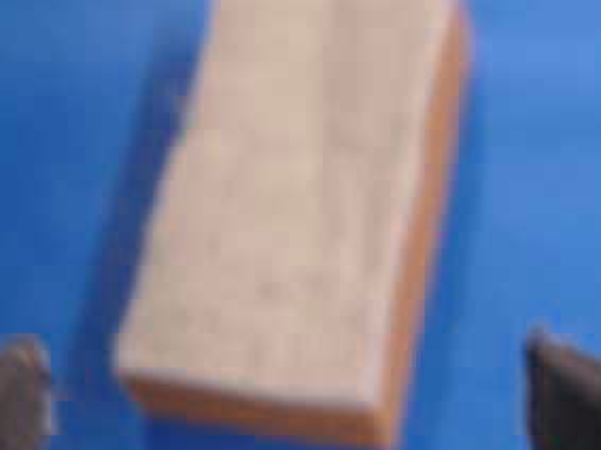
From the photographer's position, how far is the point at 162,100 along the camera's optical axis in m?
0.34

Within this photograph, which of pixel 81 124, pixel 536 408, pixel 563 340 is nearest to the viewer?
pixel 536 408

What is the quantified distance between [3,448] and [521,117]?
0.641ft

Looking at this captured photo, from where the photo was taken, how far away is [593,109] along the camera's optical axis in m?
0.32

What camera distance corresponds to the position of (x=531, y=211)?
1.002ft

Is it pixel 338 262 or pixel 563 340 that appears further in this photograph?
pixel 563 340

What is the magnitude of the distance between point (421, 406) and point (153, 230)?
0.07m

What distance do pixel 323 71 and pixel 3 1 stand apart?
0.381ft

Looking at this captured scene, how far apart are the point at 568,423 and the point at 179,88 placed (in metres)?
0.21

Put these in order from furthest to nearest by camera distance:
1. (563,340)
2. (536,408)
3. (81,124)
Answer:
(81,124) > (563,340) > (536,408)

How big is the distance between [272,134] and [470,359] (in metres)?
0.07

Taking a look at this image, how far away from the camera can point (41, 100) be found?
13.42 inches

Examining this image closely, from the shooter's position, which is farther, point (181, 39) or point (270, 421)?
point (181, 39)

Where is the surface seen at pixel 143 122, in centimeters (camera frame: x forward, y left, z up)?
(33.3, 3.8, 2.5)

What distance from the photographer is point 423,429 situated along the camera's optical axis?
283 mm

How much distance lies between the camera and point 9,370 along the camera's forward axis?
0.15m

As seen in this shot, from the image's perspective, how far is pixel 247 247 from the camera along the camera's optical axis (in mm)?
265

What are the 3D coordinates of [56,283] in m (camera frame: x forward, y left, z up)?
(0.314, 0.057, -0.014)

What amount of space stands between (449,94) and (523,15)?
0.05 meters

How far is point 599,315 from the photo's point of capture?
0.29 m

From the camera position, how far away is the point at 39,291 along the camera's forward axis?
1.028 feet

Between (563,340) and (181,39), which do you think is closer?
(563,340)

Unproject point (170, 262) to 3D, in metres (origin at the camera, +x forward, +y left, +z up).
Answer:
(0.266, 0.026, -0.007)
